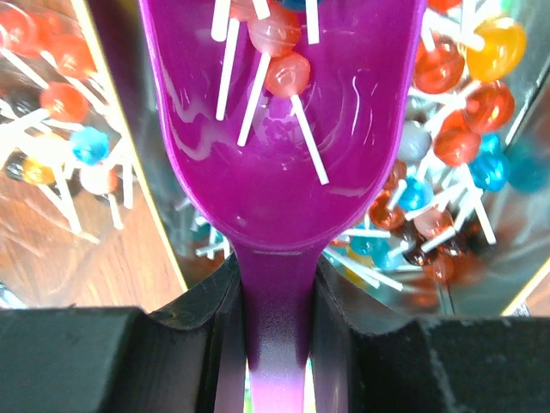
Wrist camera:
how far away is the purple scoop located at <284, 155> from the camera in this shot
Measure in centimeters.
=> Roughly 9.2 centimeters from the viewpoint.
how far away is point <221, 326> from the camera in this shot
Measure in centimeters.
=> Roughly 6.7 centimeters from the viewpoint.
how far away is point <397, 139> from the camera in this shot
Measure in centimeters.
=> Roughly 8.0 centimeters from the viewpoint.
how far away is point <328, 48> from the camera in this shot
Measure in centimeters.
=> Roughly 8.2 centimeters from the viewpoint.
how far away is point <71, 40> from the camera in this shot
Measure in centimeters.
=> Roughly 11.4 centimeters from the viewpoint.
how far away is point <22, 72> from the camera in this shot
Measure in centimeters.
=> Roughly 11.4 centimeters from the viewpoint.
